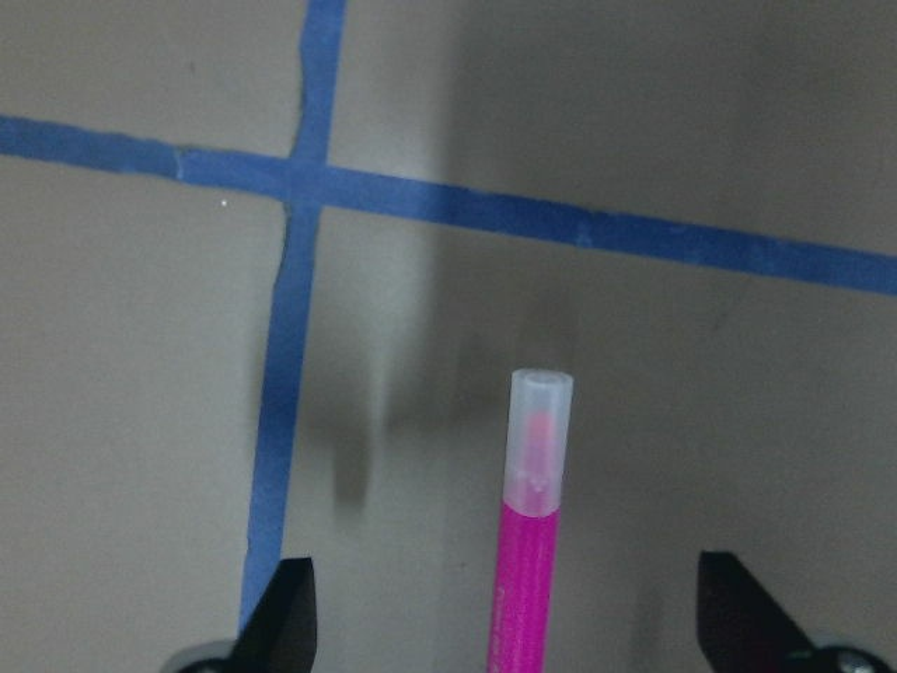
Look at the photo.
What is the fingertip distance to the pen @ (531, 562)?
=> approximately 24 mm
